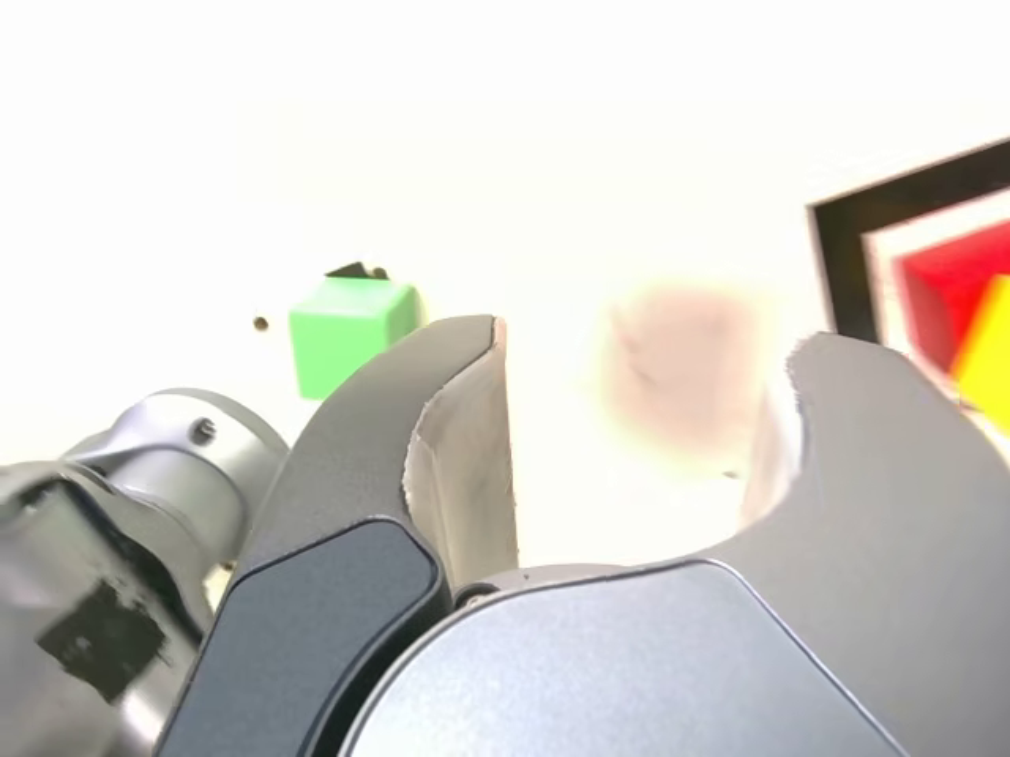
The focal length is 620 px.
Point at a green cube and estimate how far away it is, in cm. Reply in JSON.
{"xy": [355, 330], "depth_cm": 23.7}
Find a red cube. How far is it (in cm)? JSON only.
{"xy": [955, 276], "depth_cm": 20.5}
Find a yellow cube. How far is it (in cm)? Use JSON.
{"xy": [987, 349], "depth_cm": 19.7}
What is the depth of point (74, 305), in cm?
29.1
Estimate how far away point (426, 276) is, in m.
0.260
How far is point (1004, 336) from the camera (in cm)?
19.0
